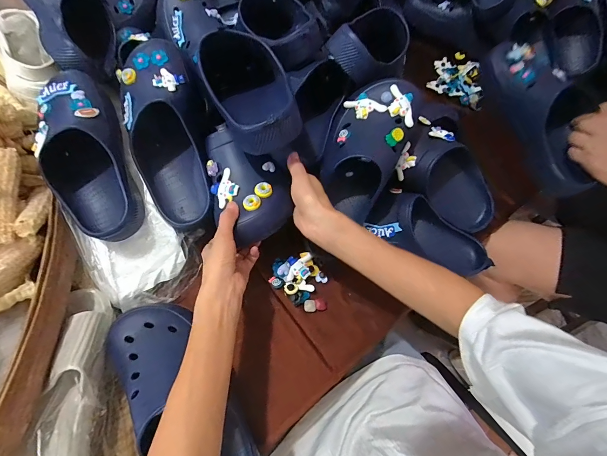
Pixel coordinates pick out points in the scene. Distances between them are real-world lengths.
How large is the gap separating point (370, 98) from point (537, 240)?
1.381 feet

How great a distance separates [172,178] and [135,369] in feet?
0.879

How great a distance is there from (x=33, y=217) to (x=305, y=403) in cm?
43.5

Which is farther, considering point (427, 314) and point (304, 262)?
point (304, 262)

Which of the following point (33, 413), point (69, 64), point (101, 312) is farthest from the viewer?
point (69, 64)

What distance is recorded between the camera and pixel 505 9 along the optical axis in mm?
688

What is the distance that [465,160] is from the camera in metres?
0.517

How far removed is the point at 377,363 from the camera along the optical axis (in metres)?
0.540

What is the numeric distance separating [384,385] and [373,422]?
2.36 inches

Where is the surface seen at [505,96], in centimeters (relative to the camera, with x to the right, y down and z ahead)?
(37.1, -24.1, 55.7)

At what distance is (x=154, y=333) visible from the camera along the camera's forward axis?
40.0cm

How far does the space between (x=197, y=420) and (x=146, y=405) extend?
10.4 centimetres

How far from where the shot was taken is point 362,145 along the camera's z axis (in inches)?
17.35

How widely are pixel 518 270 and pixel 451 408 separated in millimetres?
292

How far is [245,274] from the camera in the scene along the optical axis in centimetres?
42.5

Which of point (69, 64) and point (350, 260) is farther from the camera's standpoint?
point (69, 64)

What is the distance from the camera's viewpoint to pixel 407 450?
426 millimetres

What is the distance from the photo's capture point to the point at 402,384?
0.514 metres

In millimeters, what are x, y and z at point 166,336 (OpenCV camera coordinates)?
(-181, 144, 400)

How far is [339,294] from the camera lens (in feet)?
1.614

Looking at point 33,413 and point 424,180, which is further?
point 424,180

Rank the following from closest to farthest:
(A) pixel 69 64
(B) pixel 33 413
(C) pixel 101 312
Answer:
(B) pixel 33 413 → (C) pixel 101 312 → (A) pixel 69 64

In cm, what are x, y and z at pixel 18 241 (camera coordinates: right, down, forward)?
(-36.2, 1.7, 38.4)
